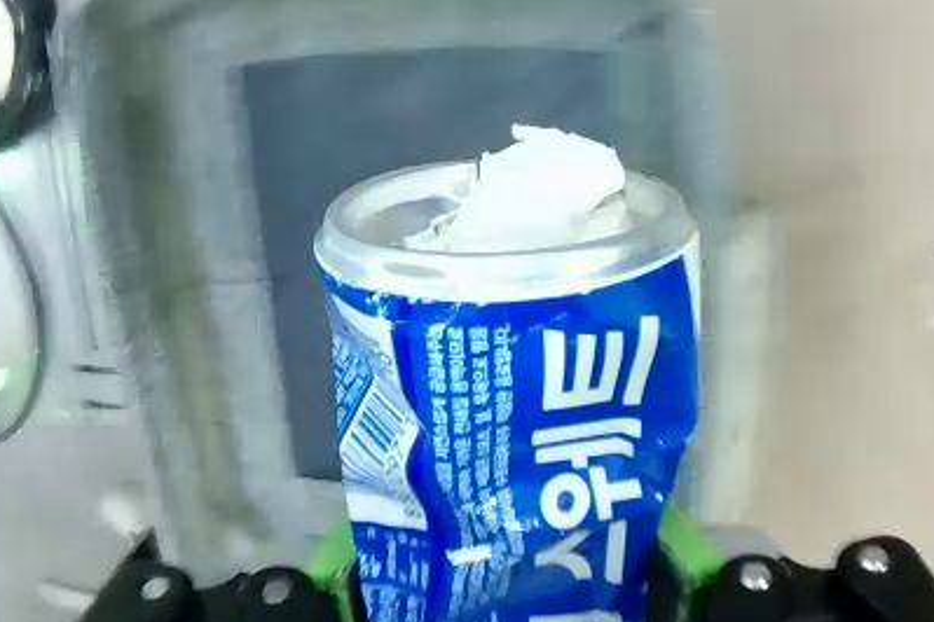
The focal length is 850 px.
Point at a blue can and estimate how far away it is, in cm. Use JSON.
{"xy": [520, 386], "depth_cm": 9.9}
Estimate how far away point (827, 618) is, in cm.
9.7
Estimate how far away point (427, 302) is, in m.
0.10
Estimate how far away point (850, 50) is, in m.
0.31
